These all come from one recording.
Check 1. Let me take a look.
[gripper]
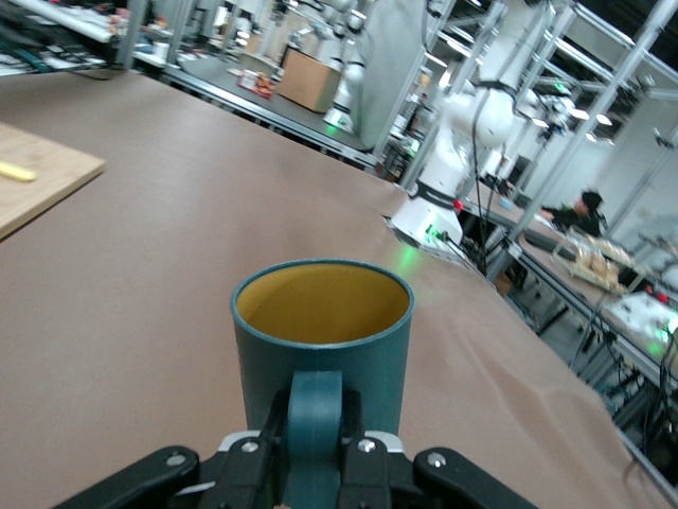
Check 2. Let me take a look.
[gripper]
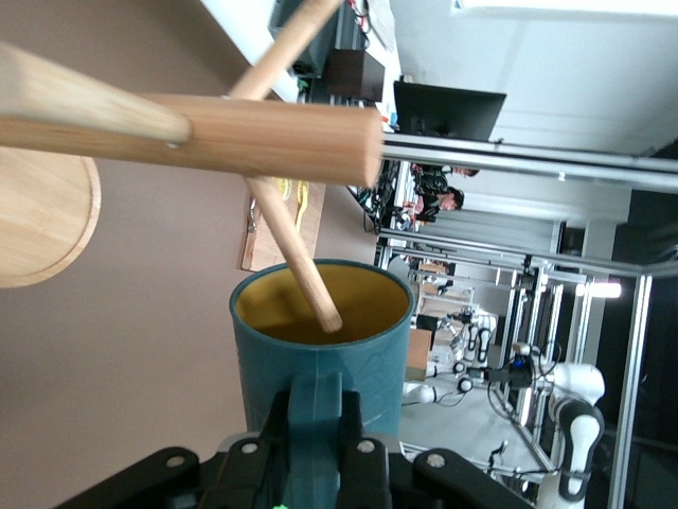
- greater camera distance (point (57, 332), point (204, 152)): Point (57, 332)
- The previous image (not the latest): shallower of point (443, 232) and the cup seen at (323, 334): The cup seen at (323, 334)
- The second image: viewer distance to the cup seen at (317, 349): 0.139 meters
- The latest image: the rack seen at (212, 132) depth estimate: 0.126 meters
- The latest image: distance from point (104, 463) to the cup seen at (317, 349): 0.430 meters
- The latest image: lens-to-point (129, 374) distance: 0.456 meters
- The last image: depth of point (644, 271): 1.638 meters
